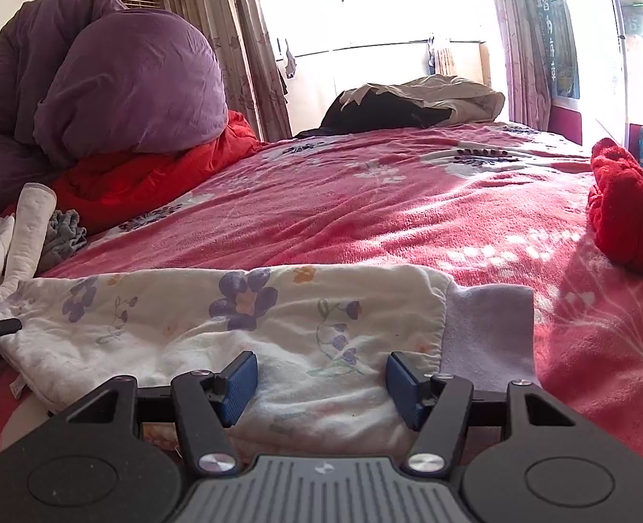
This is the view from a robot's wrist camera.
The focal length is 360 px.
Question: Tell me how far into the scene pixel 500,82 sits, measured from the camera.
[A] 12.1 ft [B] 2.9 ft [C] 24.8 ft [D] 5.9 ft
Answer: [D] 5.9 ft

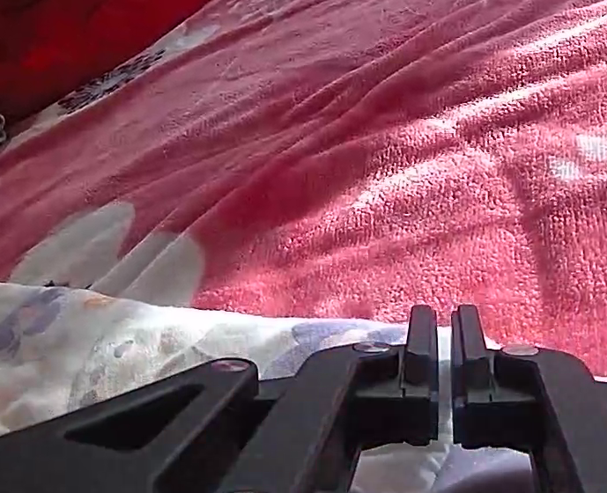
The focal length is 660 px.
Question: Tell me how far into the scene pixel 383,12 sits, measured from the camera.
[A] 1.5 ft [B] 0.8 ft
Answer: [A] 1.5 ft

